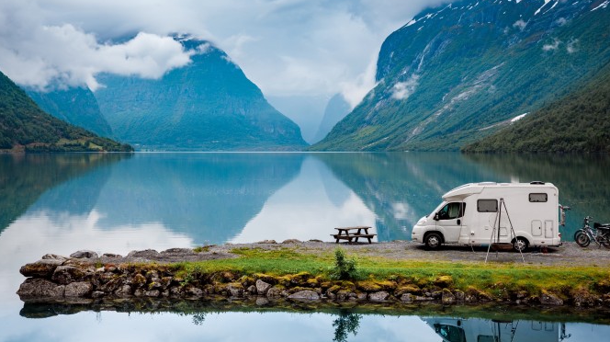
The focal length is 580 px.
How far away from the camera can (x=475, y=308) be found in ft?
74.2

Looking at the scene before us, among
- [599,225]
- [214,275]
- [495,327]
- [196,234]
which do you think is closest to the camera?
[495,327]

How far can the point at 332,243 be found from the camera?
36460 millimetres

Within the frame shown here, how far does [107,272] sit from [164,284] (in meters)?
3.06

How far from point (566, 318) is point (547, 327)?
136cm

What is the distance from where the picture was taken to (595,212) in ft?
168

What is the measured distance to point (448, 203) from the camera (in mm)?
31012

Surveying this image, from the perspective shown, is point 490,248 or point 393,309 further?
point 490,248

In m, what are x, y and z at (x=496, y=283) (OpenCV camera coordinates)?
(7.86, 4.62, 23.75)

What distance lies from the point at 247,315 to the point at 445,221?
43.5 feet

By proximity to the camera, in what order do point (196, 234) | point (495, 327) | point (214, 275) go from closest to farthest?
point (495, 327), point (214, 275), point (196, 234)

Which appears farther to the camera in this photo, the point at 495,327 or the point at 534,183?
the point at 534,183

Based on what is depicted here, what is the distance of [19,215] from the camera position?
182 ft

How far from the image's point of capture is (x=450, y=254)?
3015 centimetres

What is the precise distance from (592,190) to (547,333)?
5638 centimetres

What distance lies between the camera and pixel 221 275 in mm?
26207

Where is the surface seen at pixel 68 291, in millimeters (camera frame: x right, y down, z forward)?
(-10473, 5348, 25599)

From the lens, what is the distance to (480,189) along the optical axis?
30.0 meters

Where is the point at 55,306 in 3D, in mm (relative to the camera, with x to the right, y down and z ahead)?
(-10522, 5717, 24400)

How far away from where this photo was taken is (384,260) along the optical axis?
28.8 meters

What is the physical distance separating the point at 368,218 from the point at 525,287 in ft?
110

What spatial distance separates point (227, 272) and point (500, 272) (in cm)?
1194

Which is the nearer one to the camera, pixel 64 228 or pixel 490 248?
pixel 490 248
